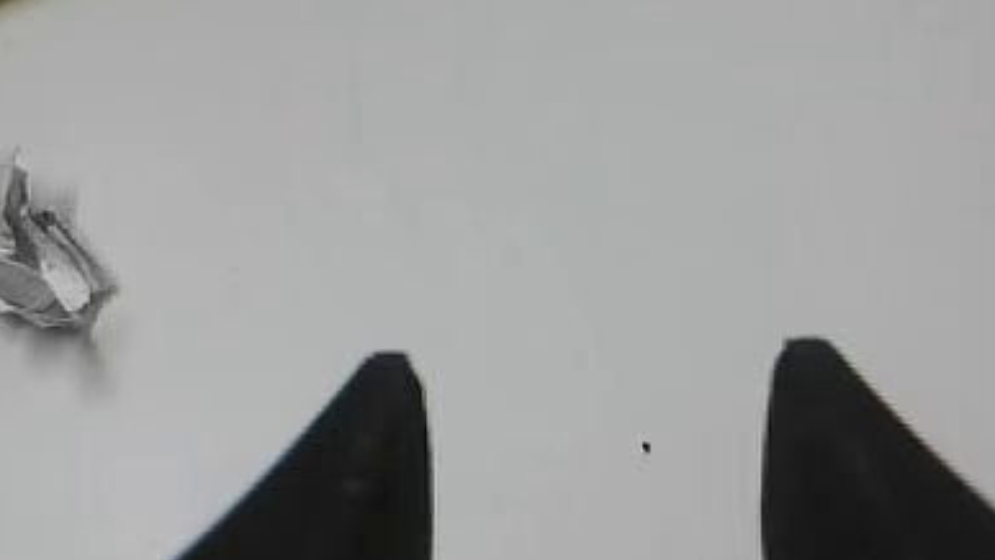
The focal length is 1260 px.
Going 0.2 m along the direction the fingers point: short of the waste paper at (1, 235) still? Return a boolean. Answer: True
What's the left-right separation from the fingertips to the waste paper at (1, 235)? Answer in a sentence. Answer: The sideways correction needed to align the end effector with the waste paper at (1, 235) is 0.184 m to the left.
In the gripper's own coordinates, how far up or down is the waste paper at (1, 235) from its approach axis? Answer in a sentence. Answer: In the gripper's own frame, the vertical correction needed to align with the waste paper at (1, 235) is 0.108 m down.
